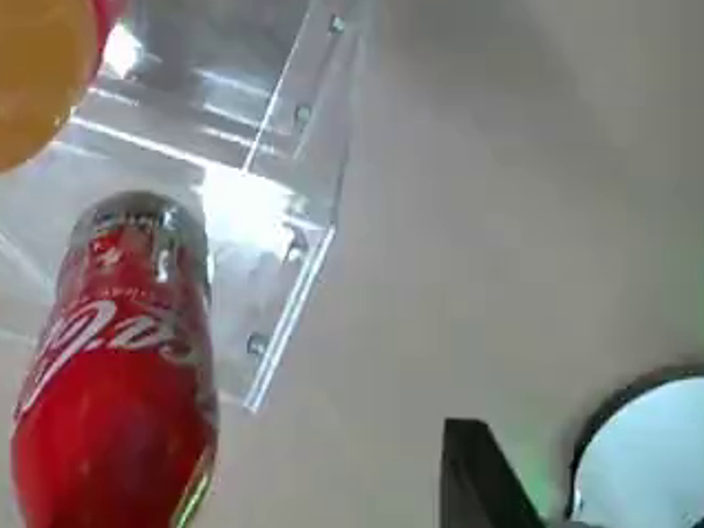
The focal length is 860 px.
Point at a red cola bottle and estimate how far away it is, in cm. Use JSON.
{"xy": [113, 429], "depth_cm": 19.0}
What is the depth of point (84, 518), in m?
0.17
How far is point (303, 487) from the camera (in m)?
0.54
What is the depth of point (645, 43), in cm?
46.1
